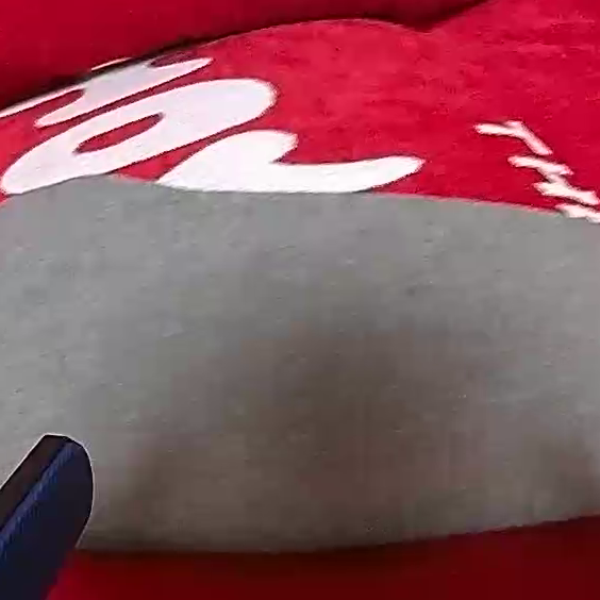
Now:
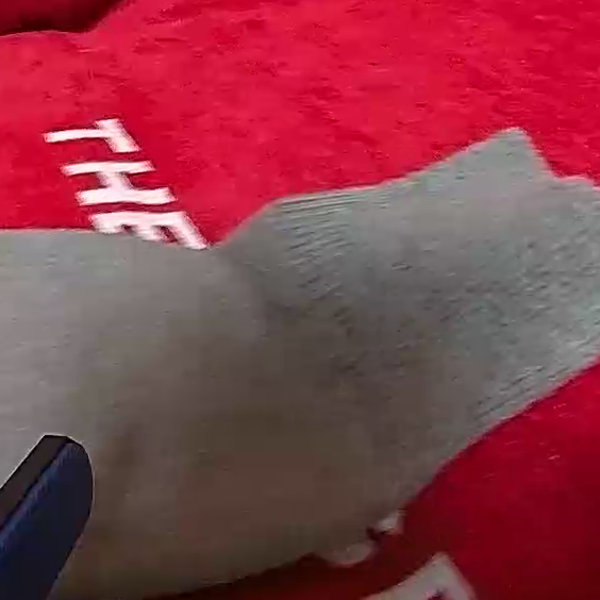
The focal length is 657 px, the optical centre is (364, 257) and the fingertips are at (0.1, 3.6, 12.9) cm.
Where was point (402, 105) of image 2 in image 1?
out of view
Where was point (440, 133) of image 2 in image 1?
out of view
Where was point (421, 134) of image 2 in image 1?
out of view
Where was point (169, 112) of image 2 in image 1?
[574, 126]
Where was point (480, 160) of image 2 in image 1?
out of view
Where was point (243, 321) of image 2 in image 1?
out of view
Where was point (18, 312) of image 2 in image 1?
[543, 274]
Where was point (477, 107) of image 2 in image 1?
out of view
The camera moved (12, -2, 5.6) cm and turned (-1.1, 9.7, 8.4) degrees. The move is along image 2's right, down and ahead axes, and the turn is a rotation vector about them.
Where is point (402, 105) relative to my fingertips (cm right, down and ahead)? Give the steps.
Same point in image 1: out of view, so can't triangulate
Estimated depth ≈ 21.1 cm
Right of the camera = (x − centre x) × depth ÷ focal length = (402 − 364) × 21.1 ÷ 657 = 1.2 cm
Down from the camera = (y − centre y) × depth ÷ focal length = (105 − 257) × 21.1 ÷ 657 = -4.9 cm
Offset = (right, down, depth) − fingertips = (1.2, -4.9, 21.1) − (0.1, 3.6, 12.9) = (1.1, -8.5, 8.2) cm
Would the fingertips close on that exact spot? no
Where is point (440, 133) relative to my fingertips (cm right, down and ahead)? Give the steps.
Same point in image 1: out of view, so can't triangulate
Estimated depth ≈ 19.8 cm
Right of the camera = (x − centre x) × depth ÷ focal length = (440 − 364) × 19.8 ÷ 657 = 2.3 cm
Down from the camera = (y − centre y) × depth ÷ focal length = (133 − 257) × 19.8 ÷ 657 = -3.7 cm
Offset = (right, down, depth) − fingertips = (2.3, -3.7, 19.8) − (0.1, 3.6, 12.9) = (2.2, -7.3, 6.9) cm
Would the fingertips close on that exact spot? no
